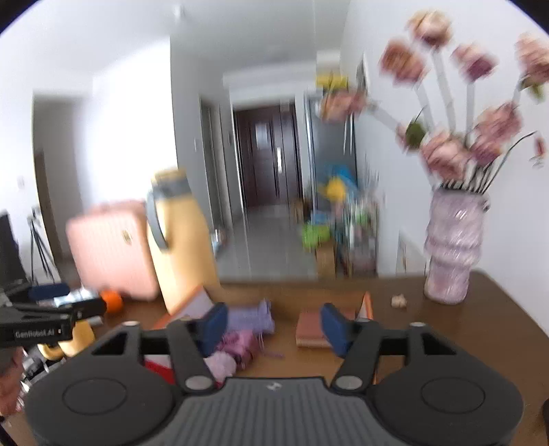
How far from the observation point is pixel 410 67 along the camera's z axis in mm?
258

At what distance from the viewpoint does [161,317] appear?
20.26 inches

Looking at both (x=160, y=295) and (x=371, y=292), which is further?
(x=160, y=295)

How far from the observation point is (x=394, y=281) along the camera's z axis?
1.882ft

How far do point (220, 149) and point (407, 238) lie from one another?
135.36 inches

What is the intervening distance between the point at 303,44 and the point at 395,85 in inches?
96.92

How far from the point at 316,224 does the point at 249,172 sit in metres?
2.304

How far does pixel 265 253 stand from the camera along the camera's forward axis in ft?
9.432

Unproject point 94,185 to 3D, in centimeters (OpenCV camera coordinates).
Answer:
(-246.8, -84.2, 275.6)

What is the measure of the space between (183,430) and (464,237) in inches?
20.39

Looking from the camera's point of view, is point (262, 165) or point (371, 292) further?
point (262, 165)

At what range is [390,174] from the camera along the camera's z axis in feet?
4.967

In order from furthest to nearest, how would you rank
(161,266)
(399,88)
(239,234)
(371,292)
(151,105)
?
1. (239,234)
2. (151,105)
3. (399,88)
4. (371,292)
5. (161,266)

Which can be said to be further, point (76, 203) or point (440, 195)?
point (76, 203)

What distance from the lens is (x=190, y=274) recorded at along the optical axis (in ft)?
1.622

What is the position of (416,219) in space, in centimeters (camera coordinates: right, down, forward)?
(70.6, -14.2, 113.7)

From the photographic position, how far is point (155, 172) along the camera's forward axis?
43.6 centimetres

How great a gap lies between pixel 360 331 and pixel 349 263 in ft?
6.842

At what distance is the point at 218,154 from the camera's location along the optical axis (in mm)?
3869

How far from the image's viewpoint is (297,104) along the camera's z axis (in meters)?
4.034

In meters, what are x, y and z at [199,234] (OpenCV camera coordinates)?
(-0.153, -0.027, 0.499)

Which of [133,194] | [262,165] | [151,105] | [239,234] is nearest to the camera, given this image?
[151,105]

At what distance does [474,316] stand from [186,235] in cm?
60.6
